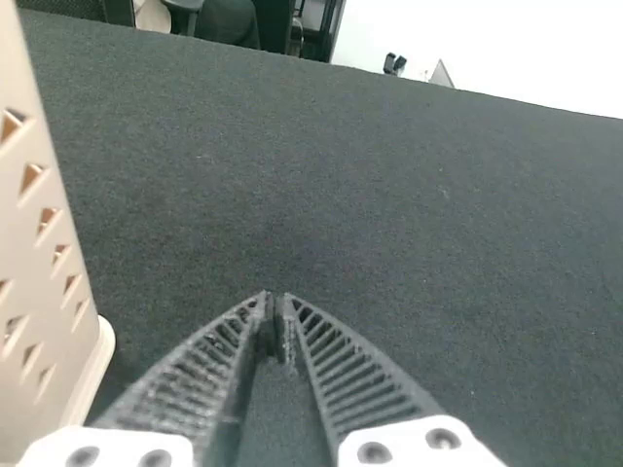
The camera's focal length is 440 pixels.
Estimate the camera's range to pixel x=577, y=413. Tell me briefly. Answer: 23.0 cm from the camera.
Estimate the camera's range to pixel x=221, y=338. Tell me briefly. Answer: 11.2 cm from the camera.
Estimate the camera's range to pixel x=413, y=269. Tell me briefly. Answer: 27.9 cm from the camera.
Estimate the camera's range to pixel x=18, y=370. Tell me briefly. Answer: 13.1 cm from the camera.
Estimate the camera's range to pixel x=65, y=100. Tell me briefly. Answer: 32.8 cm from the camera.
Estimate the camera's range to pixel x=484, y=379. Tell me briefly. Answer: 23.4 cm from the camera.
